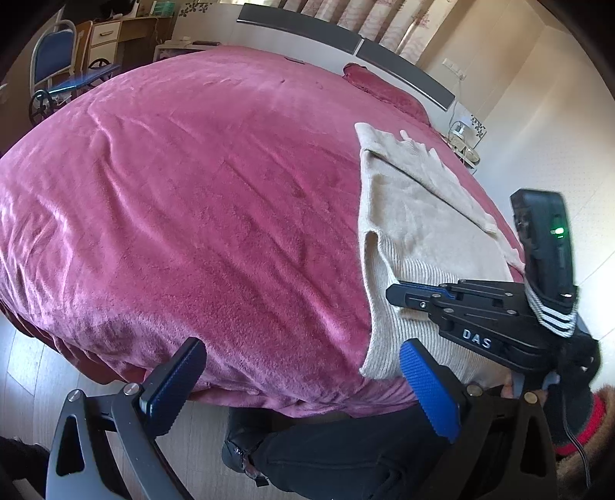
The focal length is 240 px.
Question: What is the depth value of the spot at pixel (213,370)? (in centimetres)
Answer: The depth is 16.3 centimetres.

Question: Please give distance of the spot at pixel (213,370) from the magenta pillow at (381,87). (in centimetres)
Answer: Straight line: 178.9 centimetres.

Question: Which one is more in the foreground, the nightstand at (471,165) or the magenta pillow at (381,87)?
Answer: That's the magenta pillow.

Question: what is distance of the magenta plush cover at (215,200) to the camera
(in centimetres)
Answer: About 21.0 centimetres.

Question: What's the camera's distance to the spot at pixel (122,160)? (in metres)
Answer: Somewhere near 0.198 metres.

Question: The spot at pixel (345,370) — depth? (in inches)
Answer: I'd estimate 7.2 inches.

